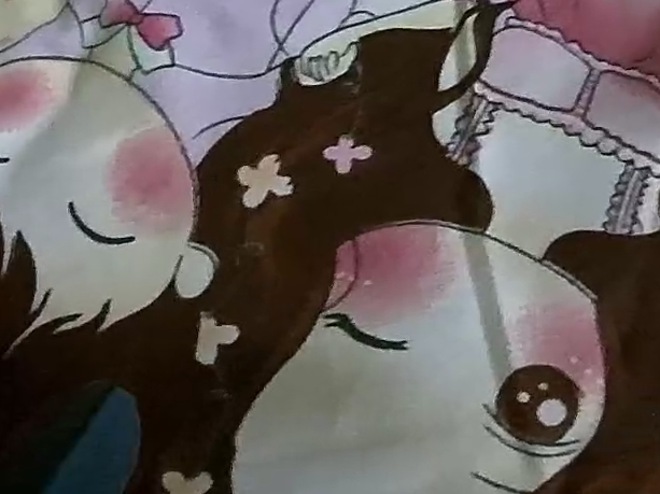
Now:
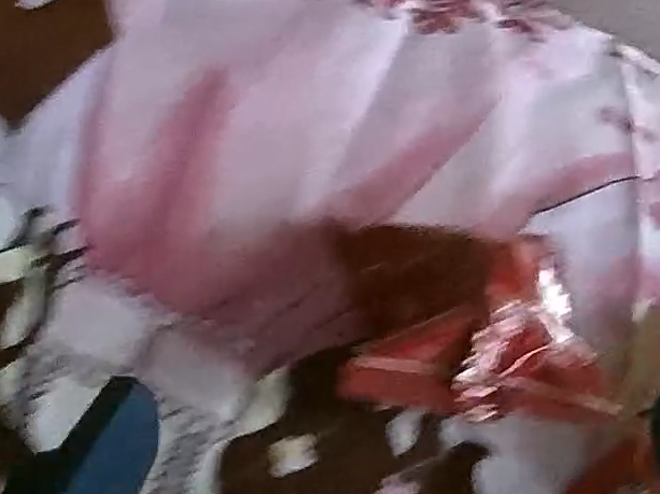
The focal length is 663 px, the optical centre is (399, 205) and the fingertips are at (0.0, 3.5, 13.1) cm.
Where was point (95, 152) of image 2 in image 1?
out of view
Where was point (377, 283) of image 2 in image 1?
out of view
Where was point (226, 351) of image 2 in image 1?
[658, 95]
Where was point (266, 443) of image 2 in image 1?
out of view
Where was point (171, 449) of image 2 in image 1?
[620, 182]
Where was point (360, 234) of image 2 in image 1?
out of view
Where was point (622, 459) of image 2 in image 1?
out of view
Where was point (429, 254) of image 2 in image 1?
out of view
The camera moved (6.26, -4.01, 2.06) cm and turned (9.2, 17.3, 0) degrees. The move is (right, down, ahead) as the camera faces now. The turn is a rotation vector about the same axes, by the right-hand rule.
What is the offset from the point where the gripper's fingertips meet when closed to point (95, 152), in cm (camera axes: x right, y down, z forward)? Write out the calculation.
In image 1: out of view, so can't triangulate
Depth ≈ 18.4 cm
Right of the camera ≈ -9.1 cm
Down from the camera ≈ -1.6 cm
From the fingertips = (right, down, depth) - fingertips = (-9.1, -1.6, 18.4) - (0.0, 3.5, 13.1) = (-9.1, -5.1, 5.3) cm
Would closing now pinch that exact spot? no
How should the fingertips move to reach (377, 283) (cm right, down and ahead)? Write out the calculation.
In image 1: out of view, so can't triangulate
Depth ≈ 18.7 cm
Right of the camera = (x - centre x) × depth / focal length = (377 - 399) × 18.7 / 663 = -0.6 cm
Down from the camera = (y - centre y) × depth / focal length = (283 - 205) × 18.7 / 663 = 2.2 cm
From the fingertips = (right, down, depth) - fingertips = (-0.6, 2.2, 18.7) - (0.0, 3.5, 13.1) = (-0.6, -1.3, 5.6) cm
Would closing now pinch that exact spot? no
